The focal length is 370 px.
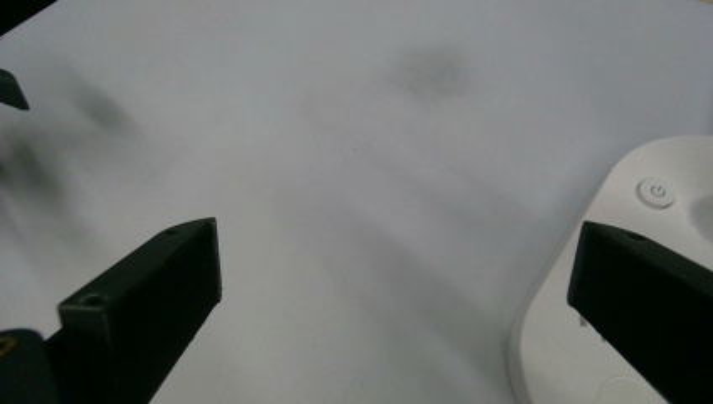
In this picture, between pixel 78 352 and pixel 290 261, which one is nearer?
pixel 78 352

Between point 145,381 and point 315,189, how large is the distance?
0.613ft

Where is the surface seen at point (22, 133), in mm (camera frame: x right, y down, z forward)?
(-304, -62, 332)

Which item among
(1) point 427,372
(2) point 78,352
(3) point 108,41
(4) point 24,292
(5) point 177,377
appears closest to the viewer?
(2) point 78,352

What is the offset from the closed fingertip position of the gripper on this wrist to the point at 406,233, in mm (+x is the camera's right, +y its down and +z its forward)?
(22, 12, 109)

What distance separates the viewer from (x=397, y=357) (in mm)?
192

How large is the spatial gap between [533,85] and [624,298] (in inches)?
8.42

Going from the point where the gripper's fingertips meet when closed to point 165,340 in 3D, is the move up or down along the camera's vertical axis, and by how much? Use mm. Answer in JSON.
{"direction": "down", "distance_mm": 20}

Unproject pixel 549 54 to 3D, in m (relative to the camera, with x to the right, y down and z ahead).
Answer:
(0.139, -0.105, 0.261)

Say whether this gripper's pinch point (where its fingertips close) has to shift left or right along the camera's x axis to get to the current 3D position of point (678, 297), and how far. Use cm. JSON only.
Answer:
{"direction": "right", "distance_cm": 4.9}

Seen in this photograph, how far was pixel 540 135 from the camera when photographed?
0.766ft

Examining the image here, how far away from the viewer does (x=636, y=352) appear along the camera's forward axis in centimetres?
7.3

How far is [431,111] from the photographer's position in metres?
0.258

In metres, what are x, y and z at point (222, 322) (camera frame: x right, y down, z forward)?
(-0.080, 0.072, 0.219)

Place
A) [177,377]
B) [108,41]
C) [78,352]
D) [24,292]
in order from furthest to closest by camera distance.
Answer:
[108,41]
[24,292]
[177,377]
[78,352]

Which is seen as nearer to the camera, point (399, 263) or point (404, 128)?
point (399, 263)

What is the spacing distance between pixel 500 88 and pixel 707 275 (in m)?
0.213

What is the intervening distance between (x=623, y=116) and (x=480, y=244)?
4.96 inches

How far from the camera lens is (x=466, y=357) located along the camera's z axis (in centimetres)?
18.6

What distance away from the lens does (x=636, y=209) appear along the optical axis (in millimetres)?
174

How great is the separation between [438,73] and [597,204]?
14.6 centimetres

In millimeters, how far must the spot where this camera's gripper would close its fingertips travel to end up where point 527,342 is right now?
97

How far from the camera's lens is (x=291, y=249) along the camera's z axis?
0.758 feet

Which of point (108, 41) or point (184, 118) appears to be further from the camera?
point (108, 41)

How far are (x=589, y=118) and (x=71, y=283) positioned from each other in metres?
0.364

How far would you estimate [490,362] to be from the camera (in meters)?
0.183

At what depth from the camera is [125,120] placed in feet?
1.029
